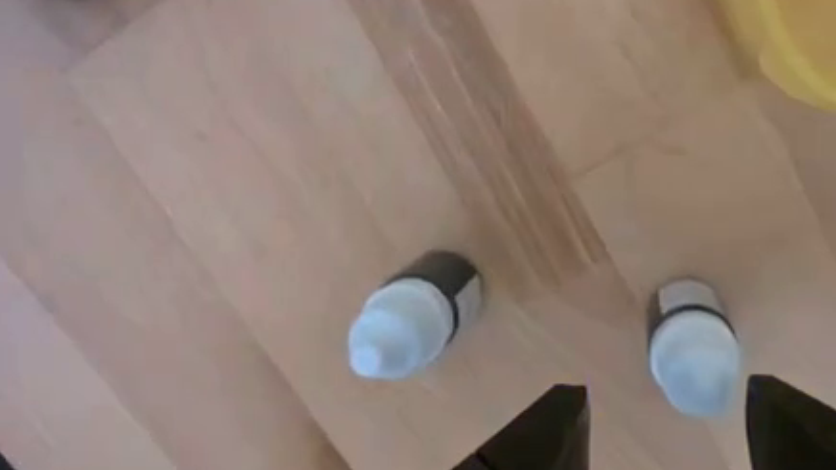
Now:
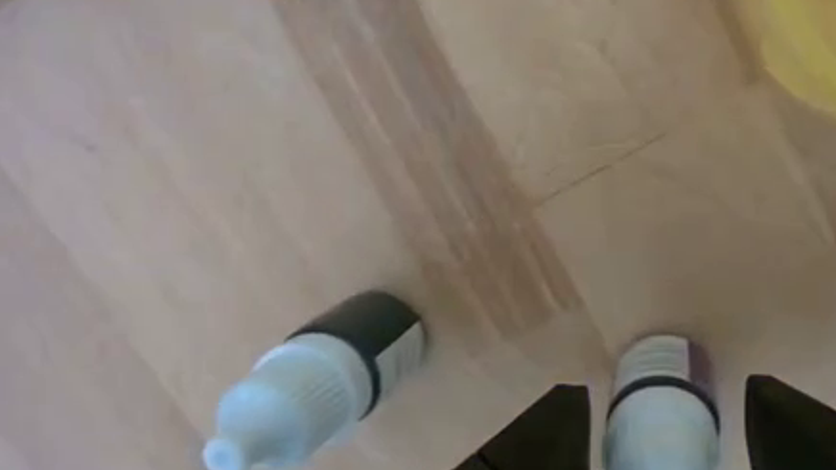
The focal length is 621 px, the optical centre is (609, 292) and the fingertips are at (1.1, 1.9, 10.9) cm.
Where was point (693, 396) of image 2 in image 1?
[715, 316]
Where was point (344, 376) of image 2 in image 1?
[436, 310]
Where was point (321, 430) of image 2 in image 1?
[427, 348]
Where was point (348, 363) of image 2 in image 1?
[438, 300]
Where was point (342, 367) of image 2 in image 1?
[434, 303]
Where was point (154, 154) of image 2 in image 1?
[253, 140]
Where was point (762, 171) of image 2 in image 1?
[752, 149]
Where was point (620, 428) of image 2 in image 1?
[660, 344]
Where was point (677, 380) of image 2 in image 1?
[702, 306]
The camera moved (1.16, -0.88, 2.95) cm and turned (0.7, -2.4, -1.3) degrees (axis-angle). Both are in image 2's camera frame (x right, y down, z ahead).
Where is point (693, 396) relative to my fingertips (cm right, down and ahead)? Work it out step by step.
Same point in image 1: (715, 316)
Lens distortion: small
Without the rotation = (715, 316) rotated by (-0.7, 2.4, 1.3) degrees = (741, 327)
Parallax in y = 327 - 396 = -69 px
Pixels from centre = 327 - 292 = 35 px
Depth = (focal length * move down - pixels from centre * move ahead) / parallax = (621 * (-0.88) - 35 * 2.95) / (-69) = (-546.48 - 103.25) / (-69) = -649.73 / (-69) = 9.4 cm
Right of the camera = (x - centre x) * depth / focal length = (693 - 609) * 9.4 / 621 = 1.3 cm
Down from the camera = (y - centre y) * depth / focal length = (396 - 292) * 9.4 / 621 = 1.6 cm
Offset = (right, down, depth) - fingertips = (1.3, 1.6, 9.4) - (1.1, 1.9, 10.9) = (0.2, -0.3, -1.5) cm
Between the fingers? yes
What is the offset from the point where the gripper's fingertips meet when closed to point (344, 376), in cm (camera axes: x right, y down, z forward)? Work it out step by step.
Same point in image 1: (436, 310)
Lens distortion: small
Without the rotation = (436, 310) rotated by (-0.7, 2.4, 1.3) degrees = (463, 314)
Parallax in x = 463 - 344 = 119 px
Pixels from centre = 463 - 609 = -146 px
Depth = (focal length * move right - pixels from centre * move ahead) / parallax = (621 * 1.16 - (-146) * 2.95) / 119 = (720.36 - (-430.7)) / 119 = 1151.06 / 119 = 9.7 cm
Right of the camera = (x - centre x) * depth / focal length = (344 - 609) * 9.7 / 621 = -4.1 cm
Down from the camera = (y - centre y) * depth / focal length = (376 - 292) * 9.7 / 621 = 1.3 cm
Offset = (right, down, depth) - fingertips = (-4.1, 1.3, 9.7) - (1.1, 1.9, 10.9) = (-5.2, -0.6, -1.2) cm
Between the fingers? no
